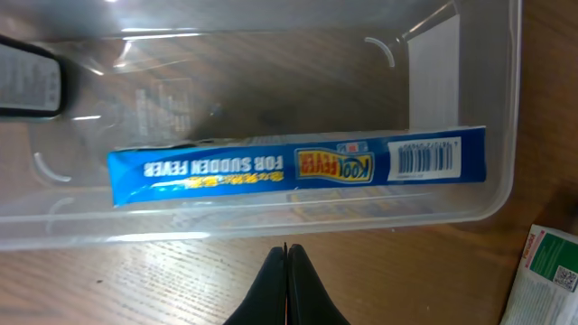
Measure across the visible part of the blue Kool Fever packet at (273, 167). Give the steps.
Real size ~ 16.7 cm
Endpoints: (110, 178), (484, 154)
Apparent size = sqrt((484 - 110)**2 + (178 - 154)**2) = 375 px
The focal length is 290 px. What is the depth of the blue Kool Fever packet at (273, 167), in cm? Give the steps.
Distance from the camera = focal length * real size / apparent size = 290 * 16.7 / 375 = 12.9 cm
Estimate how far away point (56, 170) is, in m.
0.23
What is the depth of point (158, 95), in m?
0.23
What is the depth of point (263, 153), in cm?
12.6
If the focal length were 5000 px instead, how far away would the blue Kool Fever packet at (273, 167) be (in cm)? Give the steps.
Distance from the camera = focal length * real size / apparent size = 5000 * 16.7 / 375 = 222.7 cm
